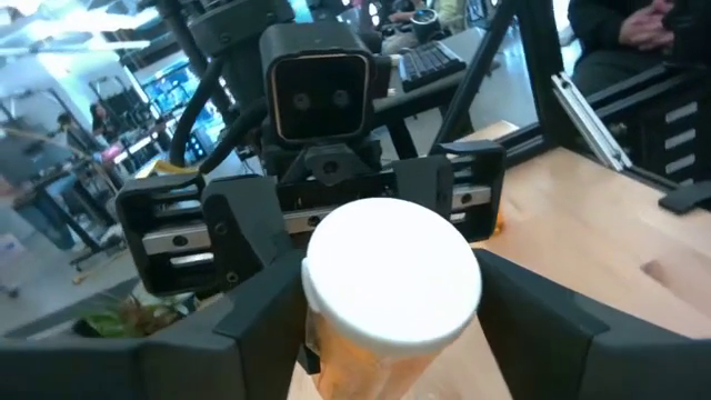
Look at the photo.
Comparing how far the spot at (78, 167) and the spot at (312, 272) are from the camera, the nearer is the spot at (312, 272).
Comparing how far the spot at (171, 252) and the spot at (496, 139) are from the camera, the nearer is the spot at (171, 252).
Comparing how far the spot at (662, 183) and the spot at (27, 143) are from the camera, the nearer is the spot at (662, 183).
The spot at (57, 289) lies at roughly 3457 mm from the camera.
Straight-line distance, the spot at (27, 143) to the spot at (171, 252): 4689 mm.
